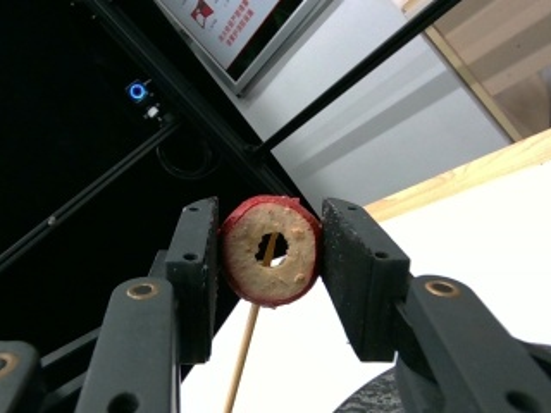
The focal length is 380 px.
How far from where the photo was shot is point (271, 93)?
1.563 meters

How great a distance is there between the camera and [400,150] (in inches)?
59.18

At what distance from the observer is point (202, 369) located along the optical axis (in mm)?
483

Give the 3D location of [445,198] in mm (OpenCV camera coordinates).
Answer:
(167, -8, 388)

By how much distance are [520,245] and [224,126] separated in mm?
1260

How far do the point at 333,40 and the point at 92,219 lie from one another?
103.4 centimetres

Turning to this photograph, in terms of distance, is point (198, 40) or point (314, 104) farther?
point (198, 40)

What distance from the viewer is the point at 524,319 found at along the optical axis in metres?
0.224

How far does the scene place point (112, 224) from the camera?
4.006 ft

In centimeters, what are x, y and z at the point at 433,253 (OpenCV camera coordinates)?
(13.3, 4.0, 33.2)

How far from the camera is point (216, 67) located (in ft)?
5.122

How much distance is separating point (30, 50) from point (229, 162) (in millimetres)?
793

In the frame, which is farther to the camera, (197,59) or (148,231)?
(197,59)

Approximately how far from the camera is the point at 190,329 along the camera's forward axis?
7.2 cm

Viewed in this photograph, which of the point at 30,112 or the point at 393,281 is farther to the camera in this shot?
the point at 30,112

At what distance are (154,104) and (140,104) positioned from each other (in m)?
0.053

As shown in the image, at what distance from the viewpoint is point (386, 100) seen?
1.424 meters

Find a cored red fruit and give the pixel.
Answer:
(272, 250)
